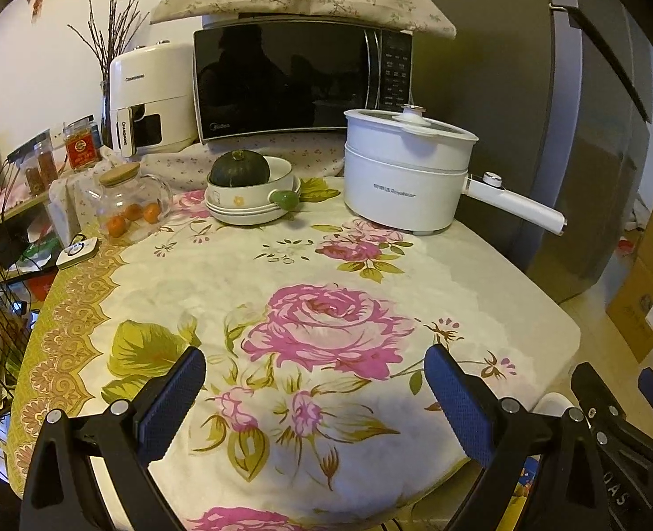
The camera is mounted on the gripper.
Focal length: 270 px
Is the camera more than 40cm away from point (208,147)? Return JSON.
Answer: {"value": true}
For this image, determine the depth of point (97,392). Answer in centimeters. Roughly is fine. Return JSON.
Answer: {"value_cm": 18}
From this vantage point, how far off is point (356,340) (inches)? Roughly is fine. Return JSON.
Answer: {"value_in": 11}
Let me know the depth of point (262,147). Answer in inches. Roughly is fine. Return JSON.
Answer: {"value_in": 21}
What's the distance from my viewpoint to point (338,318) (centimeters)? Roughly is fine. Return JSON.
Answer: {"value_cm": 29}
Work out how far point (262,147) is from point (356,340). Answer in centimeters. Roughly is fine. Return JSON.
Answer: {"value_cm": 46}
